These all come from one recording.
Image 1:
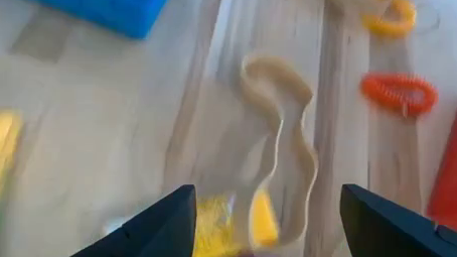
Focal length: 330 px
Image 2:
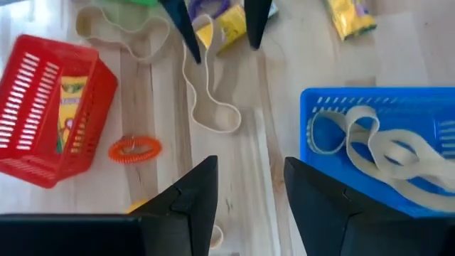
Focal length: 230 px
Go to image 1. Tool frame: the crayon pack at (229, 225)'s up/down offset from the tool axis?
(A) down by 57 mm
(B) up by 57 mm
(A) down by 57 mm
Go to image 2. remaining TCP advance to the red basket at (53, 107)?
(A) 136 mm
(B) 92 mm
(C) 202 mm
(C) 202 mm
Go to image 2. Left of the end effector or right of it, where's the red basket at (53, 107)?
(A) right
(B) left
(B) left
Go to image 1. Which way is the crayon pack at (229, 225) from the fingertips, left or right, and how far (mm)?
Left by 20 mm
